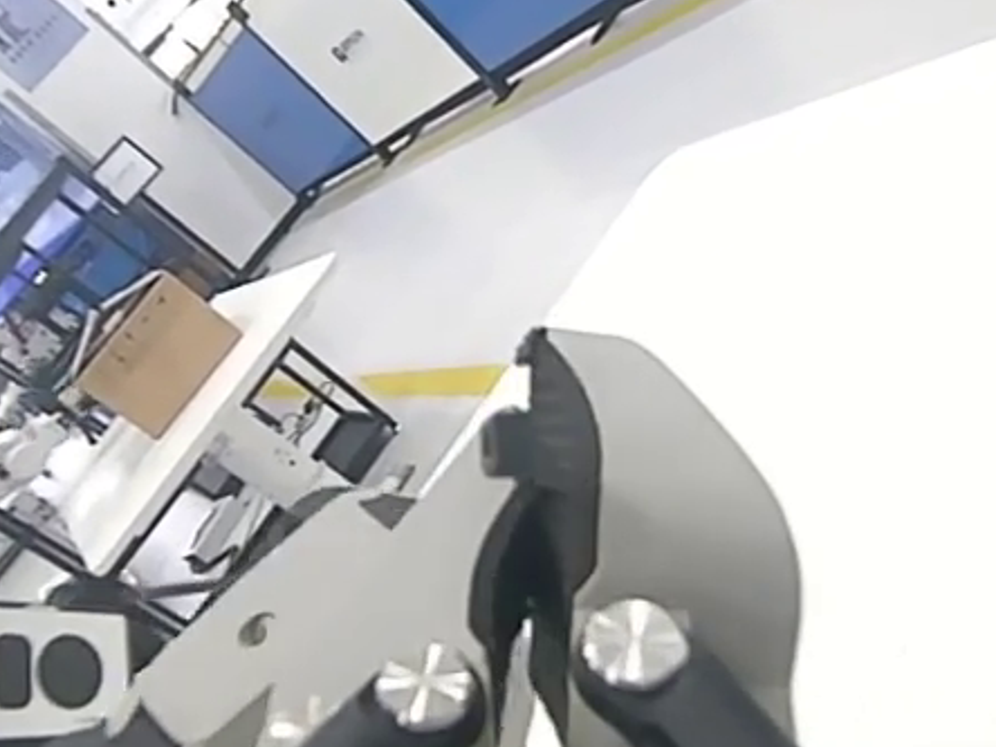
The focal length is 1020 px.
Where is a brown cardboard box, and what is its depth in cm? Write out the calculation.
Location: (171, 339)
Edges: (115, 413), (203, 299)
Apparent span = √((203 − 115)² + (413 − 299)²) = 144 px
Physical span ≈ 23.5 cm
Distance = focal length × physical span / apparent span = 1020 × 23.5 / 144 = 166.5 cm
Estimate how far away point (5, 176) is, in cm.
463.6
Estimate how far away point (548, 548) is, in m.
0.111
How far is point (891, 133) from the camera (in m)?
0.500
